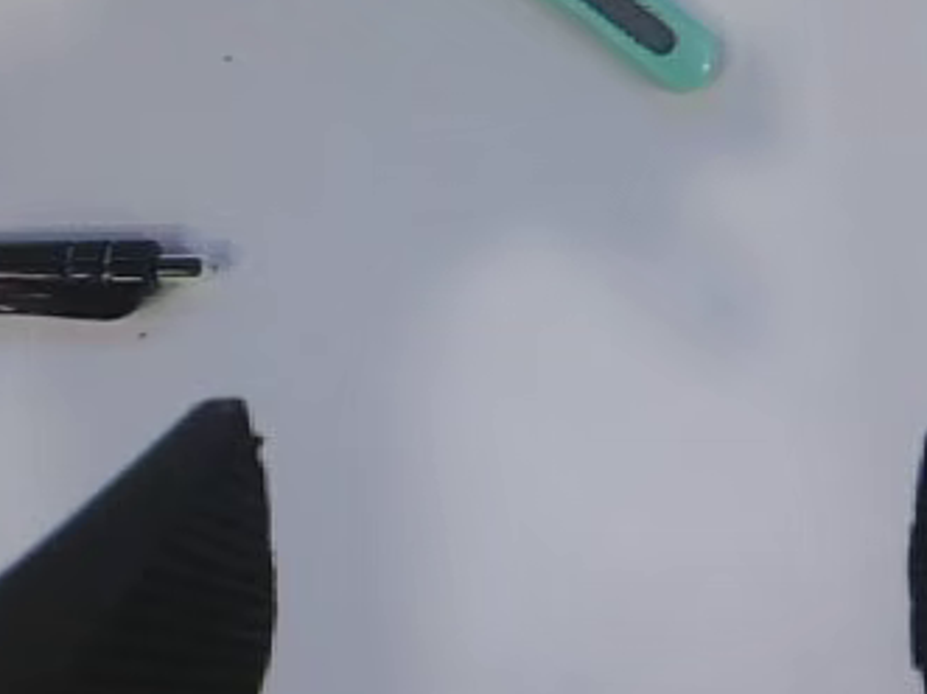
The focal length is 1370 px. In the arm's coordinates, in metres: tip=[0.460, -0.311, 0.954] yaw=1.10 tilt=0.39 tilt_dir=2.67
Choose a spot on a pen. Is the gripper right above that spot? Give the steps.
Pen: at (71, 281)
Going straight down, the gripper lands at: (567, 239)
Error right in the picture ≈ -0.099 m
Error up in the picture ≈ -0.007 m
Picture right, in the arm's axes = (cos(yaw), sin(yaw)) = (cos(1.10), sin(1.10)) = (0.454, 0.891)
Picture up, in the arm's axes = (-sin(yaw), cos(yaw)) = (-0.891, 0.454)
Move = error right * picture right + error up * picture up = -0.099 * (0.454, 0.891) + (-0.007) * (-0.891, 0.454) = (-0.039, -0.091) m
New position = tip + move = (0.460, -0.311) + (-0.039, -0.091) = (0.421, -0.402) m
Length of the move = sqrt((-0.039)^2 + (-0.091)^2) = 0.099 m
Lined up (within 0.02 m)? 0.099 >= 0.02, so no
